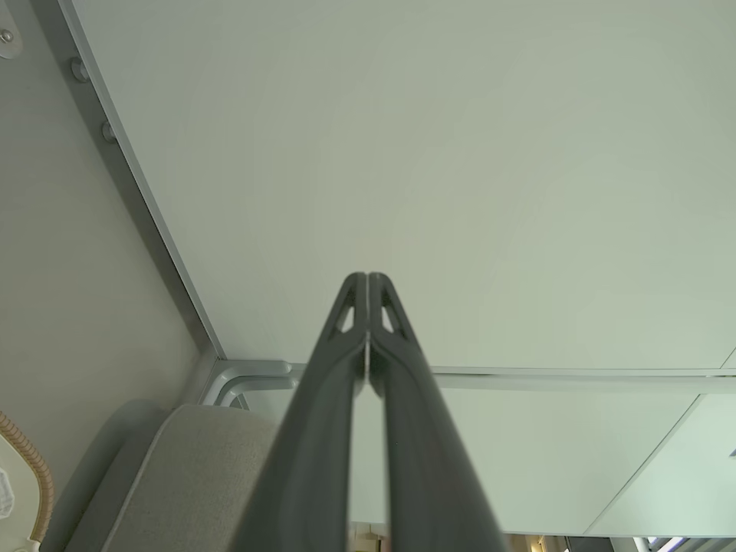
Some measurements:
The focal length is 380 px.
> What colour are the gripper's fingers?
Grey
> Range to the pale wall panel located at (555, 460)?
That's 99.9 centimetres.
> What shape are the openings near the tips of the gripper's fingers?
The openings are narrow and roughly triangular.
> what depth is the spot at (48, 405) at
Its depth is about 50.9 centimetres.
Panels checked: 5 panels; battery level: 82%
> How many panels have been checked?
5 panels
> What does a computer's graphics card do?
It processes and produces the images shown on the screen.
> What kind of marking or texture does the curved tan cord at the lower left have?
Ribbed, with small ridges
